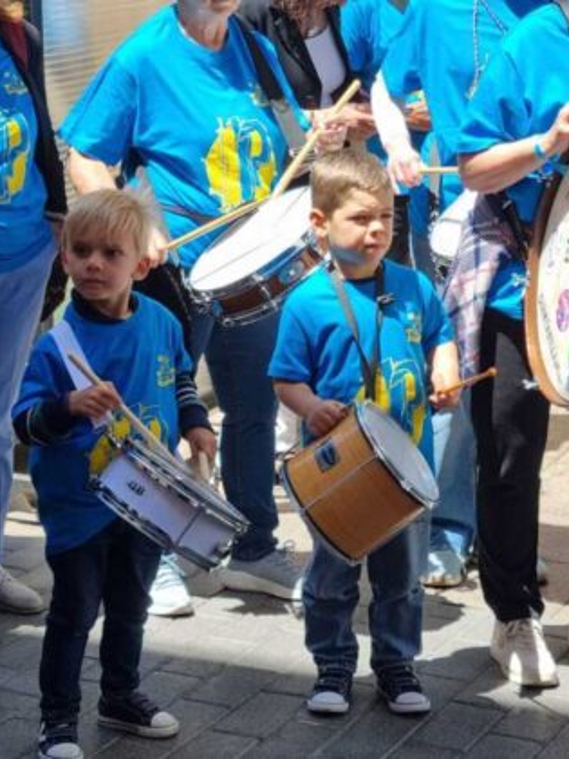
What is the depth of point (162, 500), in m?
4.38
